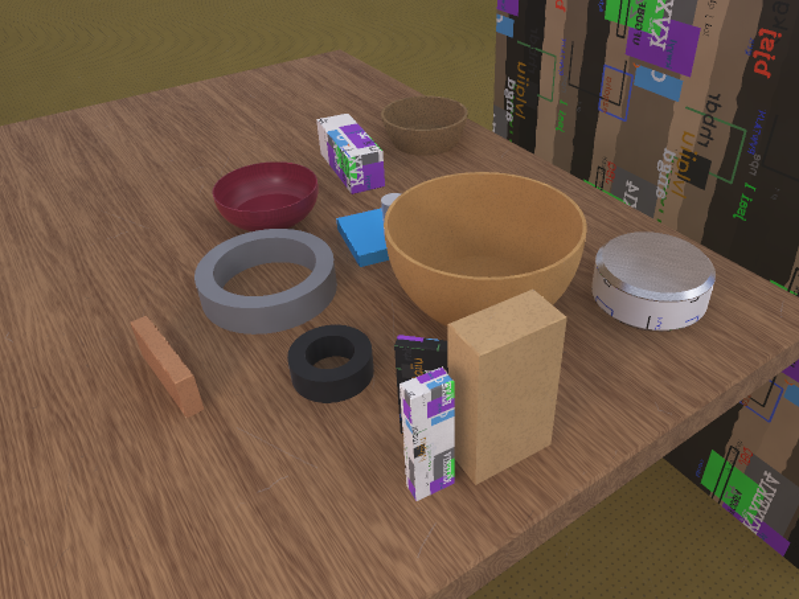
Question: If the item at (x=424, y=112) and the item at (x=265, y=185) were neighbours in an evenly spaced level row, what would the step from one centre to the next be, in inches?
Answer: 8.2 inches

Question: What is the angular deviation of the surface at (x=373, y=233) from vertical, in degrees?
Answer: 90°

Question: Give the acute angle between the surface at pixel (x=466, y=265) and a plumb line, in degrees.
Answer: 90°

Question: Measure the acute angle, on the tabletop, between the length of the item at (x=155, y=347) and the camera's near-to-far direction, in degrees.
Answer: 35°

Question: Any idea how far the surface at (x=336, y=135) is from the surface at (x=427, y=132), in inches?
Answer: 3.6 inches

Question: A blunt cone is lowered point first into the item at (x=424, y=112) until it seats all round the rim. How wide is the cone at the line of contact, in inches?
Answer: 3.4 inches

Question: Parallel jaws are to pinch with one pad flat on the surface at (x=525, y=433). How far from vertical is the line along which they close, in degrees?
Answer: 90°

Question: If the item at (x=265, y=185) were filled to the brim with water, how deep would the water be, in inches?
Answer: 1.1 inches

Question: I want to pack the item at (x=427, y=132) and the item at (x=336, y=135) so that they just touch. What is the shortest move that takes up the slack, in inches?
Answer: 1.2 inches

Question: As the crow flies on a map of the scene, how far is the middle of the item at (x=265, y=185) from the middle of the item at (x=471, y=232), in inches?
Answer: 8.5 inches

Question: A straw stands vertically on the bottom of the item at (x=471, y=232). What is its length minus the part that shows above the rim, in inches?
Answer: 2.5 inches

